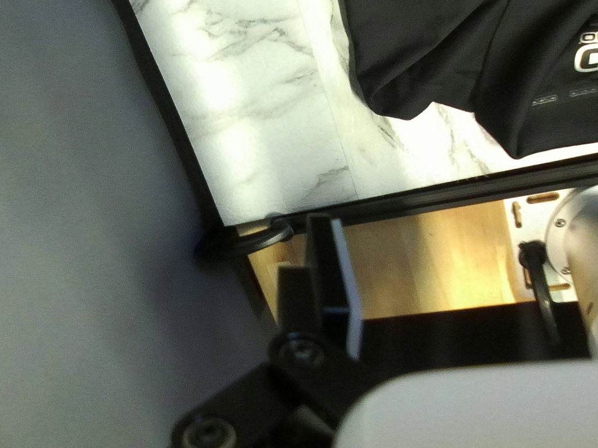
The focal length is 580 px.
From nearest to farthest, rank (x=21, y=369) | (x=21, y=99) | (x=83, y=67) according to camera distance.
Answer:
(x=21, y=369)
(x=21, y=99)
(x=83, y=67)

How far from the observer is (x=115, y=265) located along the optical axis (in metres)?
0.525

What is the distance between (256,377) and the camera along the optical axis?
0.337 feet

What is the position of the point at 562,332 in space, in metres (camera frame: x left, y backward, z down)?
(-0.270, -0.621, 0.113)

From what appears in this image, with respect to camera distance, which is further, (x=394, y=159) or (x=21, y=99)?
(x=394, y=159)

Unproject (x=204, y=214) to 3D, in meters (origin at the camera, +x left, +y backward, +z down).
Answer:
(0.110, -0.675, -0.011)

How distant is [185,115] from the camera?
608 mm

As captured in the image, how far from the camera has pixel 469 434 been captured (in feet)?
0.229

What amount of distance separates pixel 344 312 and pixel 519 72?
1.502 ft

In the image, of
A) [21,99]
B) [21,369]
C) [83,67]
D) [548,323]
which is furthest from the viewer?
[548,323]

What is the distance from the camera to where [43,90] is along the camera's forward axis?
473 mm

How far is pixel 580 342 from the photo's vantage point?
0.607 metres

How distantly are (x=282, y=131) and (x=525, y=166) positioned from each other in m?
0.232

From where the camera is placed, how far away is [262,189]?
2.081ft

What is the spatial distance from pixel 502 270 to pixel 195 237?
0.334 meters

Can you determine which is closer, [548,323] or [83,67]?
[83,67]

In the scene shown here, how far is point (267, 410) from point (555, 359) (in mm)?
591

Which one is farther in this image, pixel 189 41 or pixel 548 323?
pixel 548 323

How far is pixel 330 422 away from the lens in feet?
0.287

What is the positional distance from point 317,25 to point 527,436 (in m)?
0.510

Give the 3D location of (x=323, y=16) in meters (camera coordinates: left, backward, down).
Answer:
(-0.021, -0.532, -0.185)

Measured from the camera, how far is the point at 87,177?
0.507 meters

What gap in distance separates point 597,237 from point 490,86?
0.506ft
